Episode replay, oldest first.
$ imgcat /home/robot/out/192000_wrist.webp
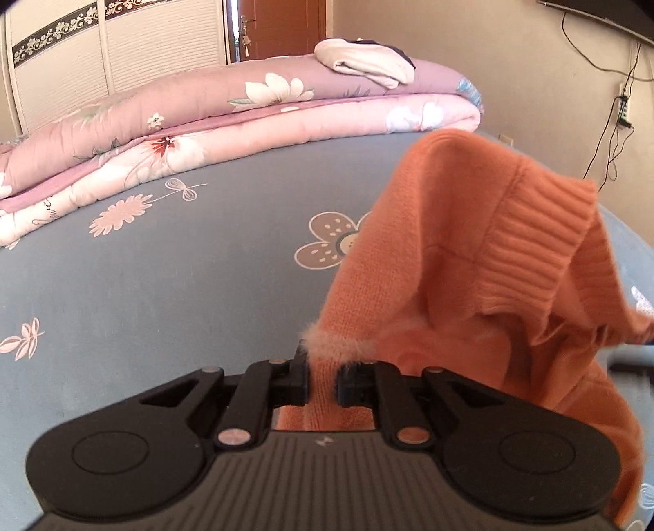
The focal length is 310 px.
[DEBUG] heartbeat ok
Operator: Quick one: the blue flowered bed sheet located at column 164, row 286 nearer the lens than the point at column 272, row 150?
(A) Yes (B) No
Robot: A
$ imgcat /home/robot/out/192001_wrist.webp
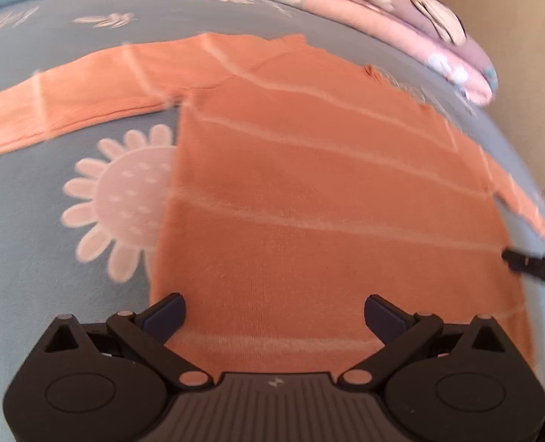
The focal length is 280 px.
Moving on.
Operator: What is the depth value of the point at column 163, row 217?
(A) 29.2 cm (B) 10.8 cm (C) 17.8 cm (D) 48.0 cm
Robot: C
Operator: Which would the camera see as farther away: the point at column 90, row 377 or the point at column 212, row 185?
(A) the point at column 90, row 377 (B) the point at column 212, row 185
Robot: B
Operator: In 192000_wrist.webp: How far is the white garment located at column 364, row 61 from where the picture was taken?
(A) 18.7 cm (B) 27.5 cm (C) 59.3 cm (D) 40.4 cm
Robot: C
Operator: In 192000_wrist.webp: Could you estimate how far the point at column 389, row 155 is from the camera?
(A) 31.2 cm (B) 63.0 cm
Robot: B
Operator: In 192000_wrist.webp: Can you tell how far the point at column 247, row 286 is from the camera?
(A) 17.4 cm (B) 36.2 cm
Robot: B
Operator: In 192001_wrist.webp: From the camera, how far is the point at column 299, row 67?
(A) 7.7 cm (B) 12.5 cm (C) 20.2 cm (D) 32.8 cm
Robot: D
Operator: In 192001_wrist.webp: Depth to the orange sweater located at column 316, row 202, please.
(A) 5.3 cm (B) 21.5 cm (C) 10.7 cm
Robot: B
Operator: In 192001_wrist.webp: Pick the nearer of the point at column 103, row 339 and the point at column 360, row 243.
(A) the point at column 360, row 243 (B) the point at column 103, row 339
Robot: B
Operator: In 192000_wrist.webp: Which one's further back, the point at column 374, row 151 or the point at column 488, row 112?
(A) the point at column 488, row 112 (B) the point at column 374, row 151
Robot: A
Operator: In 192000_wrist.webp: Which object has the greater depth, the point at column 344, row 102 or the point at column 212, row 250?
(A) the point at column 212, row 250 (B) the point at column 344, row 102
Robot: B
